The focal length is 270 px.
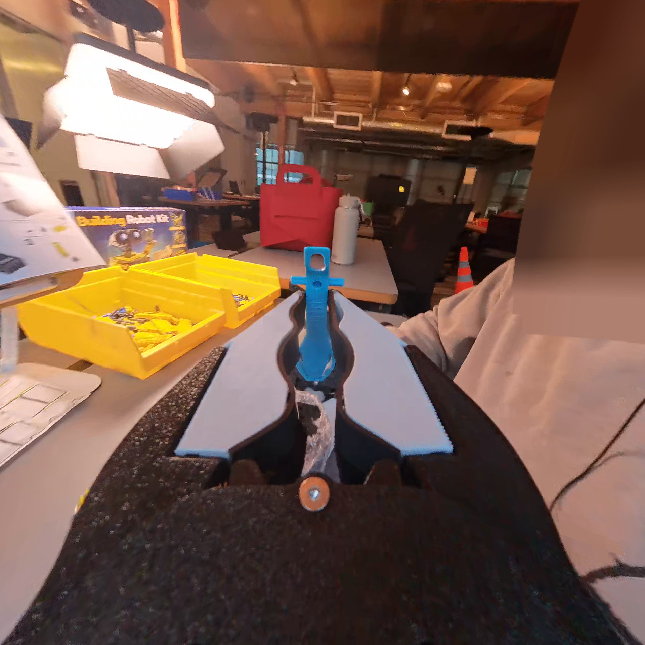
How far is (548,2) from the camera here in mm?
2709

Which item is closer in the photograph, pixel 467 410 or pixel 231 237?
pixel 467 410

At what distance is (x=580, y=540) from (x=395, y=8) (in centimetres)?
459.0

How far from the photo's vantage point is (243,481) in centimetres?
5.7

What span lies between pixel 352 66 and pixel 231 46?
1.530 m

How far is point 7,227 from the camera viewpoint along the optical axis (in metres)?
0.309

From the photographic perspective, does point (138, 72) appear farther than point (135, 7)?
No

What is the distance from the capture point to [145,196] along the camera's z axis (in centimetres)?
67.0

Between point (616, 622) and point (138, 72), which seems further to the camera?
point (138, 72)

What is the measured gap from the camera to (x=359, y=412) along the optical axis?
0.073m

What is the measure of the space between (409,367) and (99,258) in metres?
0.492

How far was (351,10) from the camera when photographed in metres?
3.040

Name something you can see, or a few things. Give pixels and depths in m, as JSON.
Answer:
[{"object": "red bag", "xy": [298, 213], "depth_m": 1.091}, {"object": "printed box", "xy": [129, 232], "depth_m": 0.634}, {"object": "pale sleeve", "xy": [464, 328], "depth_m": 0.414}, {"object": "white bottle", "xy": [343, 233], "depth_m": 0.998}]

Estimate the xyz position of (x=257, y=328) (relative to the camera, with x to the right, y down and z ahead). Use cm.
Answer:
(-2.5, 0.2, 10.6)

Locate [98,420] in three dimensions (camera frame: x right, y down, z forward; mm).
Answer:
(-297, 130, 359)

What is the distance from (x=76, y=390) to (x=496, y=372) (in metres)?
0.567

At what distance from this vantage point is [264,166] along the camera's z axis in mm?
4657

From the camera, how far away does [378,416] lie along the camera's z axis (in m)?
0.072
